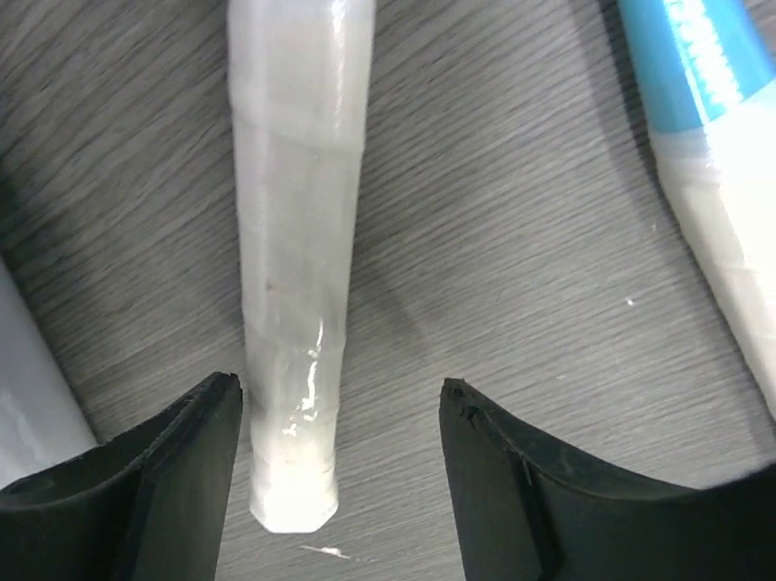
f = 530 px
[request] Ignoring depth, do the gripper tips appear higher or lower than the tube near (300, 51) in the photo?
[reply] lower
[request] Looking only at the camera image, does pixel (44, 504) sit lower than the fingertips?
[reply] yes
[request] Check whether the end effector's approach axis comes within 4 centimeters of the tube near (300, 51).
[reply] no
